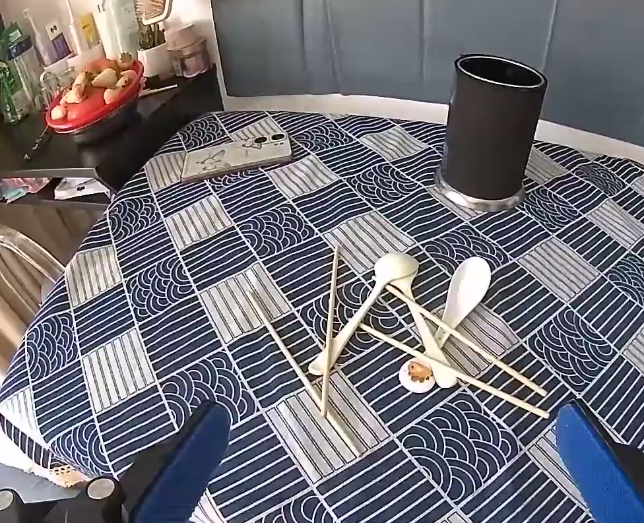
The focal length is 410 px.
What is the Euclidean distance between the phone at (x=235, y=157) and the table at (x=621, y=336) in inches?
~20.9 inches

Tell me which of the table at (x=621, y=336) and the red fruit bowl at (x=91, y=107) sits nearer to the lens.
The table

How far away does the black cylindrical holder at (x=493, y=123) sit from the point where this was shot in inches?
~14.9 inches

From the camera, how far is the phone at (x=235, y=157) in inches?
~22.0 inches

